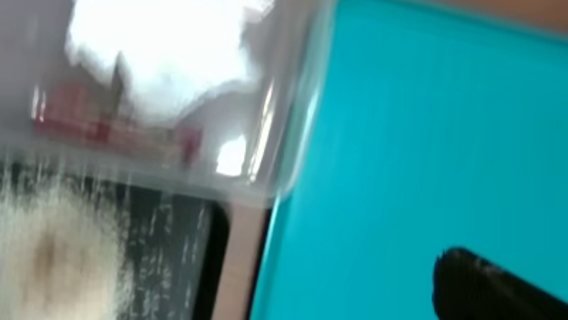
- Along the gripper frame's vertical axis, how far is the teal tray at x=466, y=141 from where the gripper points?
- 14.2 cm down.
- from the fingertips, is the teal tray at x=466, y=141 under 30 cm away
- Nope.
